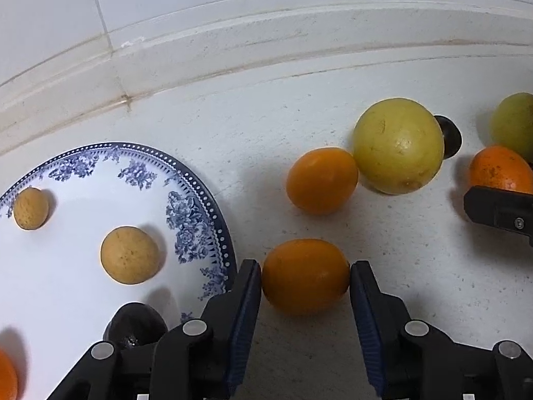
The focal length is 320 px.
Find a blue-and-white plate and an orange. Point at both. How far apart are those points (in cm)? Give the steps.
Blue-and-white plate: pixel (55, 316), depth ≈ 11.6 cm
Orange: pixel (304, 272), depth ≈ 11.0 cm
Gap in the image plane ≈ 13.4 cm
Depth gap = 11.6 - 11.0 = 0.6 cm
Straight-line distance = √(gap in the image plane² + depth gap²) = √(13.4² + 0.6²) = 13.4 cm
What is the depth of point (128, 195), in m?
0.16
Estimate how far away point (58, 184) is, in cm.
16.7
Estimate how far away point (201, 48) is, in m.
0.23
